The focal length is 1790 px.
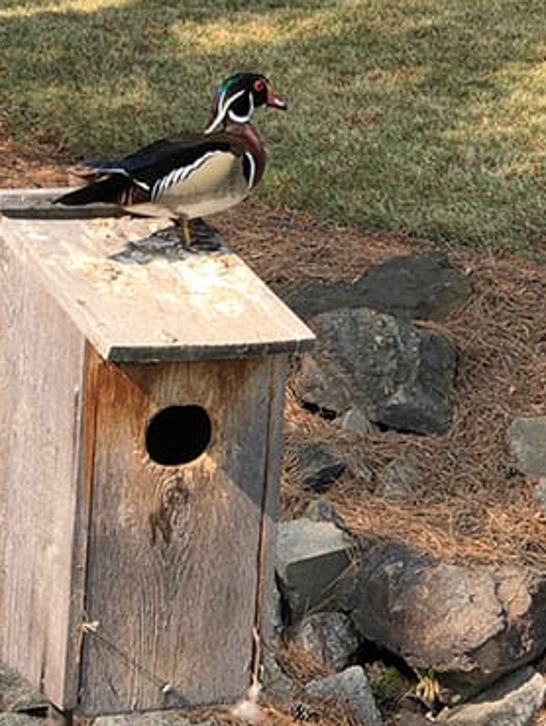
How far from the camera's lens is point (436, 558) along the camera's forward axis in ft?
14.0

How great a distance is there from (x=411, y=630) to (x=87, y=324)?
1837 millimetres

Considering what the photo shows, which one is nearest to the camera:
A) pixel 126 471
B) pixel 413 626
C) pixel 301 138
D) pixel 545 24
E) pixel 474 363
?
pixel 126 471

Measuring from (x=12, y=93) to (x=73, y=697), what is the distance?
15.8 feet

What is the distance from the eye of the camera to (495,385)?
4818 mm

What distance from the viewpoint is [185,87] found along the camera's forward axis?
7.30 metres

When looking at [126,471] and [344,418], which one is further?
[344,418]

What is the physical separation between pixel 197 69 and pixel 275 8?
1.22 metres

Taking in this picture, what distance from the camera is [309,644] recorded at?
4173 mm

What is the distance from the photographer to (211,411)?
2.75 metres

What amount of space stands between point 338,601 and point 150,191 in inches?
69.9

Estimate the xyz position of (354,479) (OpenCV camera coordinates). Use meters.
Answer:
(0.20, 0.29, 4.53)

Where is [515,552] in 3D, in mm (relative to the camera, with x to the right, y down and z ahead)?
(574, 449, 4325)

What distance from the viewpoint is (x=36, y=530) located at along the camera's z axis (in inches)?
112

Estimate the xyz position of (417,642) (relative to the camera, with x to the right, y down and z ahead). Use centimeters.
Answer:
(32, 63, 411)

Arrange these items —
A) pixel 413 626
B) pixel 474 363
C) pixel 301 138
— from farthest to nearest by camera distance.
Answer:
pixel 301 138 > pixel 474 363 > pixel 413 626

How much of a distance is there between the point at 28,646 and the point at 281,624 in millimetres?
1358

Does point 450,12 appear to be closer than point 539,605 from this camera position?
No

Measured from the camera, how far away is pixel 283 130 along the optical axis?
675 cm

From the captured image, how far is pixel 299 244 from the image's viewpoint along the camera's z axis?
18.3ft

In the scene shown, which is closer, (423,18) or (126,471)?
(126,471)

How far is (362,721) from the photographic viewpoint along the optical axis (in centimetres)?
402

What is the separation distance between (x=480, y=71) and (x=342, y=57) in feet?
2.07
